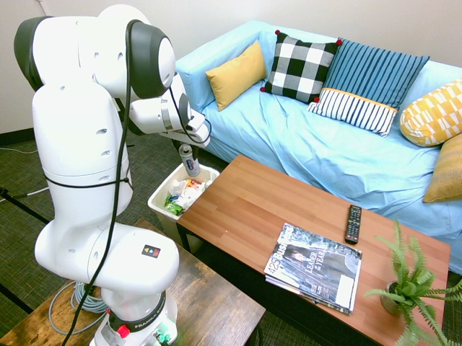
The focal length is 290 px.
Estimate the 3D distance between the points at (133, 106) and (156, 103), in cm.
8.7
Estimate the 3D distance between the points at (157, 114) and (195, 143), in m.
0.219
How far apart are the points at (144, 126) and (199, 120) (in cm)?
19.0
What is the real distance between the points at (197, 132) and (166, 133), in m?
0.151
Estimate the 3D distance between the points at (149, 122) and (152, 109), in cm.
3.6
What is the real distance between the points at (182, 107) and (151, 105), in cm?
8.1
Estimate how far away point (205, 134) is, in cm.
93.9
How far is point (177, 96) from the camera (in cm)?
79.3
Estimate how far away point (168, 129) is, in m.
0.810
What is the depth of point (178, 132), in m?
0.973
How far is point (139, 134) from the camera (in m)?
0.811
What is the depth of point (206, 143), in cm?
95.8
